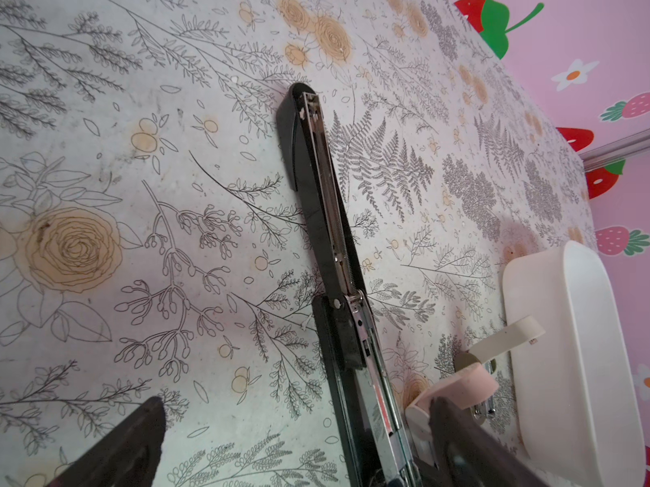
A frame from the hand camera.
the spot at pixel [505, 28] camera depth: 51.6 cm
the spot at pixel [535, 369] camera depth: 31.0 cm
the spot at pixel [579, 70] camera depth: 57.6 cm
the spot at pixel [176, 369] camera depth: 13.6 cm
